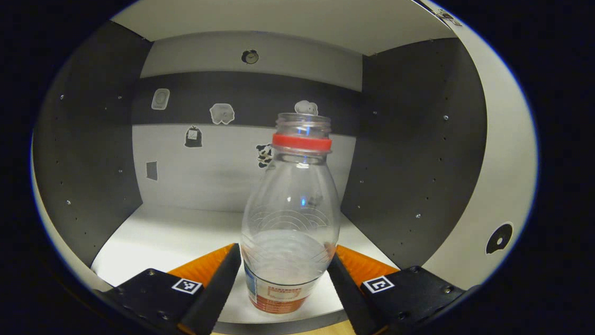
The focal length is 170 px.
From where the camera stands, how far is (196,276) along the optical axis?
7.4 cm

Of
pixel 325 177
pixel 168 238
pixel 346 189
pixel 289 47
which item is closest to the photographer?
pixel 325 177

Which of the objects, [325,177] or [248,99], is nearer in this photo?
[325,177]

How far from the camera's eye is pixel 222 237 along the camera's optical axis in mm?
255

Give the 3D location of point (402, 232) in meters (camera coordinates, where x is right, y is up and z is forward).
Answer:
(0.173, -0.118, 0.217)

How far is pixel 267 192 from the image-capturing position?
88mm

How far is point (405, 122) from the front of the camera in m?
0.228

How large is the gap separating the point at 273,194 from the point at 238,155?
0.245 meters

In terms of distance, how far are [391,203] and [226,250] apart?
0.260 meters

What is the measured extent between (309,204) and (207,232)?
266 millimetres

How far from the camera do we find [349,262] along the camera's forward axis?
0.107m

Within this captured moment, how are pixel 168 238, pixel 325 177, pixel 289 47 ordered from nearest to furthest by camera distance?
1. pixel 325 177
2. pixel 168 238
3. pixel 289 47

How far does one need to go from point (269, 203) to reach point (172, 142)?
0.966 feet

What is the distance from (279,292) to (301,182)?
85 millimetres

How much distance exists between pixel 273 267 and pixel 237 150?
0.263 meters

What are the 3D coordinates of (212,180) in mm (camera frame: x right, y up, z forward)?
(-169, -30, 308)

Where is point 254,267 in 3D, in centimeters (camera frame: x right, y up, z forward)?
(-2.5, -7.0, 8.5)

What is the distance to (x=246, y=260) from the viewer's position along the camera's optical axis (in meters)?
0.090

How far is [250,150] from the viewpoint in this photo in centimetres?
30.9

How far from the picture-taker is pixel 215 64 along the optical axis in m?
0.235

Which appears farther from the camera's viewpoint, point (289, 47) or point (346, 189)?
point (346, 189)

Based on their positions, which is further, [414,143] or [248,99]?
[248,99]

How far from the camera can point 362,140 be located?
1.129ft
